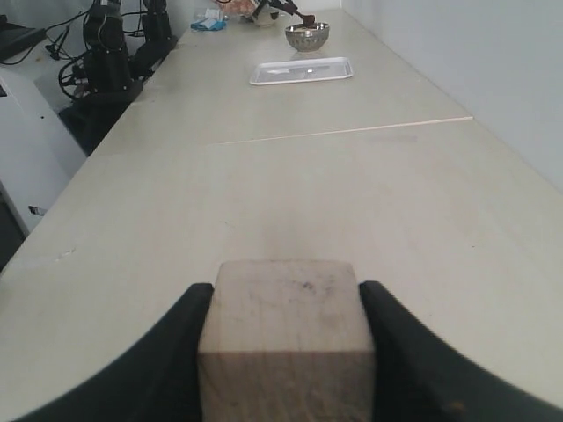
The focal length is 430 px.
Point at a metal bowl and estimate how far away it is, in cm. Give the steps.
Pixel: (308, 35)
Edges: (287, 39), (328, 35)
Apparent span = √((328 − 287)² + (39 − 35)²) = 41 px
Real span ≈ 12.6 cm
Distance = focal length × real span ÷ apparent span = 430 × 12.6 ÷ 41 = 132.1 cm
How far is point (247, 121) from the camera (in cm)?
88.1
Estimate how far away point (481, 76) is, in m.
0.732
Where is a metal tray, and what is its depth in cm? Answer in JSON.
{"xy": [300, 70], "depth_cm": 115.5}
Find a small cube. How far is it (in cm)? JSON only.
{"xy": [286, 325], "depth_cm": 9.4}
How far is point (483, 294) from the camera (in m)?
0.426
